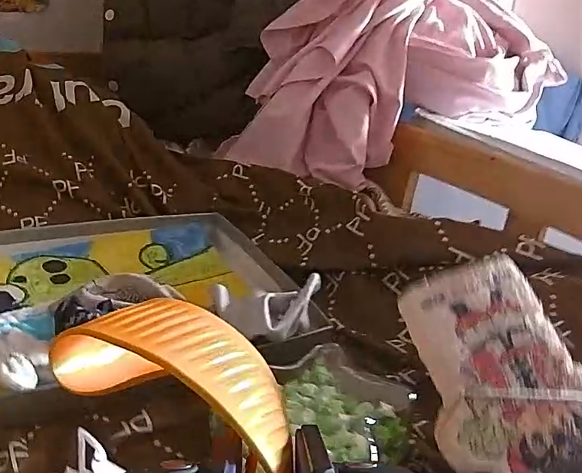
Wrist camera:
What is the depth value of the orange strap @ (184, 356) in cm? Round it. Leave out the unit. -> 13
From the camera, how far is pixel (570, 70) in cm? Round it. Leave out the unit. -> 271
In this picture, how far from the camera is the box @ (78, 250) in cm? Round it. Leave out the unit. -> 59
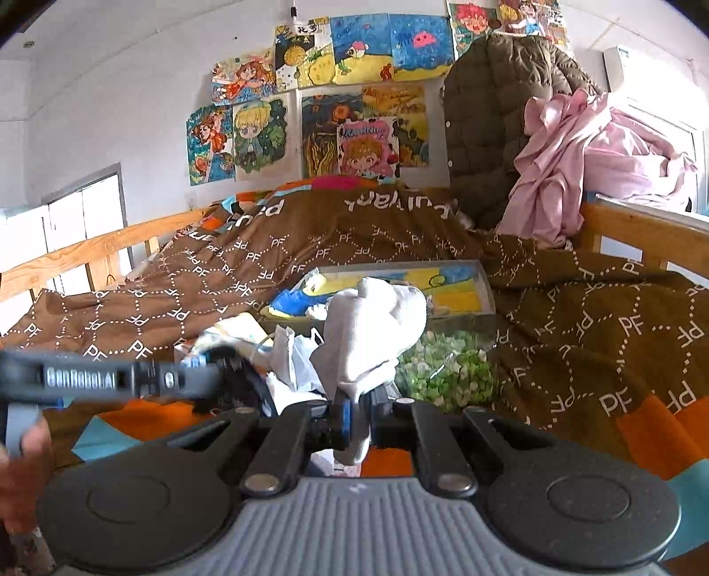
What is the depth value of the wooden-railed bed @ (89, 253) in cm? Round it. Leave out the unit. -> 60
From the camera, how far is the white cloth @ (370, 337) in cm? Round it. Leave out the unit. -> 15
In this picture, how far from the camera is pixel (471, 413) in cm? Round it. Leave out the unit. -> 9
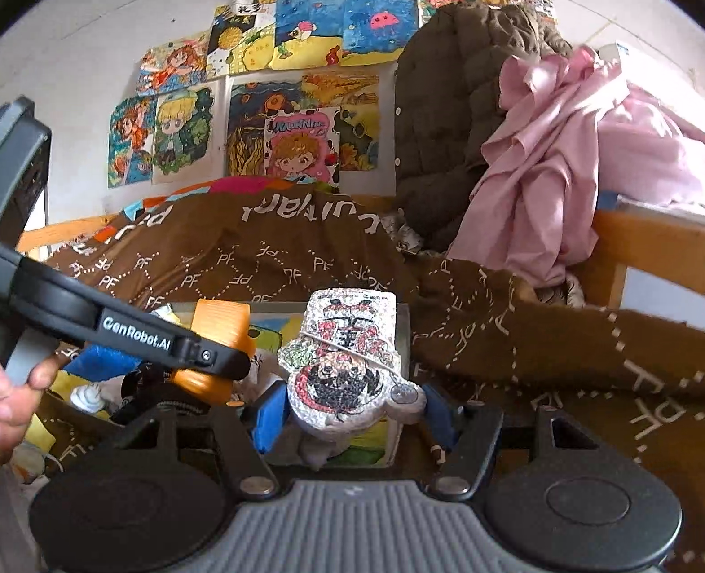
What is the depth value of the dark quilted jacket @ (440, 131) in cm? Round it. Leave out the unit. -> 66
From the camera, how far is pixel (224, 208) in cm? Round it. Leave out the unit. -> 66
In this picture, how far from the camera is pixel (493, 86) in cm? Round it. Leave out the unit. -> 50
